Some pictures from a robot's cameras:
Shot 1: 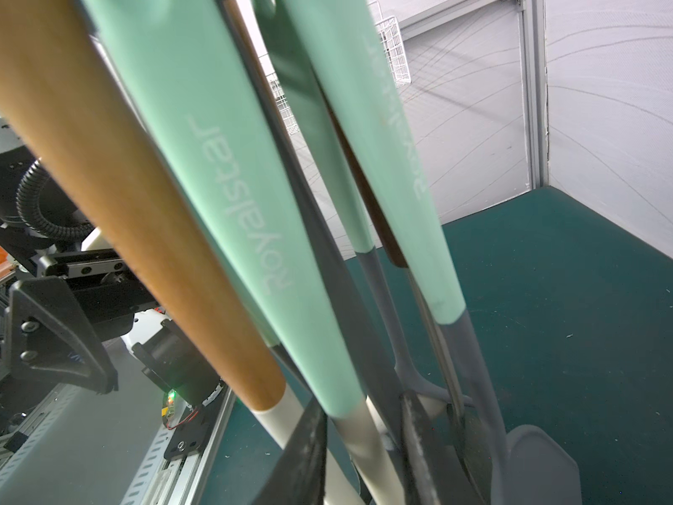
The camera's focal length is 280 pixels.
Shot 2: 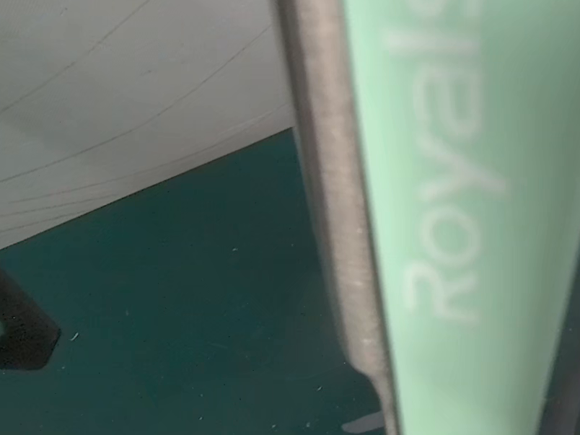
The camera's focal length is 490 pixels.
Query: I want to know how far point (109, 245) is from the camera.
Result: Approx. 24.5 inches.
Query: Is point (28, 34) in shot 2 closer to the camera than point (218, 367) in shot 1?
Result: No.
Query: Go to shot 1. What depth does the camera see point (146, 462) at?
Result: Approx. 19.0 inches.
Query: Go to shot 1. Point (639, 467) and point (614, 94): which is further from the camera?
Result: Point (614, 94).
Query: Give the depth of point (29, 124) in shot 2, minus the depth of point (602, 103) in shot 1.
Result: 7.5 inches.
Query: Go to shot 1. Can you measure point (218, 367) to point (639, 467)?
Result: Approx. 15.3 inches.
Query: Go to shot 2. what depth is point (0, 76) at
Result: Approx. 23.2 inches.
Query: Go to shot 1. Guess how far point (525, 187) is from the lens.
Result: Approx. 25.7 inches.
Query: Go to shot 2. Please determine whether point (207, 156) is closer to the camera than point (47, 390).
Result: No.
